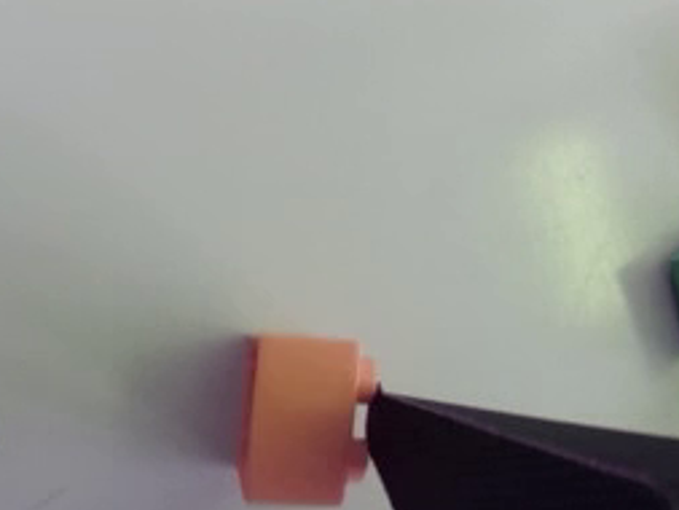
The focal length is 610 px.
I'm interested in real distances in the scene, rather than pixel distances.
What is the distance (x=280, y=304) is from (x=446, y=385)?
0.153 feet

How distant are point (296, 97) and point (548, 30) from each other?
0.09 metres

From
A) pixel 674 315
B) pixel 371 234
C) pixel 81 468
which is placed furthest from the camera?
pixel 674 315

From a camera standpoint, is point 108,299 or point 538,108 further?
point 538,108

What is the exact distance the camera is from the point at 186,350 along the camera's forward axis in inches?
5.26

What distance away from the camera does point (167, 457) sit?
5.10 inches

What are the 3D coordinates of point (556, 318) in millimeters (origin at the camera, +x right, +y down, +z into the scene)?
(60, 17, 159)

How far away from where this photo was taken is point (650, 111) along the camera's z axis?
17.9cm

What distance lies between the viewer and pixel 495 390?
15.2 cm

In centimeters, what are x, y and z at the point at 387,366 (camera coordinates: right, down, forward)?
(1.2, 2.6, 14.5)

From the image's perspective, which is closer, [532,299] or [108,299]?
[108,299]

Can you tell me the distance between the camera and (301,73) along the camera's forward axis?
149mm

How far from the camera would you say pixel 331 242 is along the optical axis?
0.14 meters

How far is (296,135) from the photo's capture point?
0.15 meters

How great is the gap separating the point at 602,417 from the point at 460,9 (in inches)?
4.73

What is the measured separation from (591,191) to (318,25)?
0.295ft

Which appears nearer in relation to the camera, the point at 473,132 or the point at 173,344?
the point at 173,344

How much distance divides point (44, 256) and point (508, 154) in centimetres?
12.2

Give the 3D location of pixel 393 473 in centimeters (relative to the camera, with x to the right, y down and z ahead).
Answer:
(1.1, 4.0, 10.8)

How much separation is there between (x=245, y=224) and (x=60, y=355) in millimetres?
53

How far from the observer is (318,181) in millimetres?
146

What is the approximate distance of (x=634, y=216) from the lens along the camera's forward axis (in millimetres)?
170

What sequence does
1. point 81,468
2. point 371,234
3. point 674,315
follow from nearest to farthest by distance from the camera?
point 81,468
point 371,234
point 674,315
